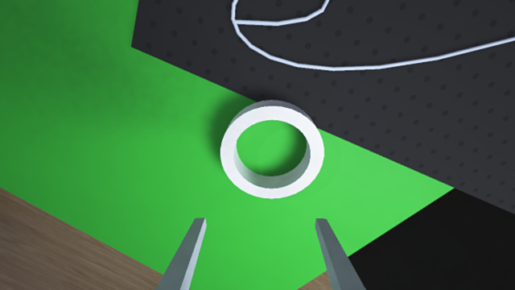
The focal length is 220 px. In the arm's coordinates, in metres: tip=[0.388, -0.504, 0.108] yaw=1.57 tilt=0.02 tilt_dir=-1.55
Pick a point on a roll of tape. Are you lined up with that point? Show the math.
Roll of tape: pixel (278, 182)
Where the gripper would land: (263, 146)
Offset right in the image ≈ 0.016 m
Offset up in the image ≈ -0.035 m
Image right, in the arm's axes = (cos(yaw), sin(yaw)) = (cos(1.57), sin(1.57)) = (0.001, 1.000)
Image up, in the arm's axes = (-sin(yaw), cos(yaw)) = (-1.000, 0.001)
Move = offset right × image right + offset up × image up = 0.016 × (0.001, 1.000) + (-0.035) × (-1.000, 0.001) = (0.035, 0.016) m
New position = tip + move = (0.388, -0.504) + (0.035, 0.016) = (0.423, -0.488) m
Distance to move = √(0.035² + 0.016²) = 0.038 m
Lined up (within 0.02 m)? 0.038 ≥ 0.02, so no
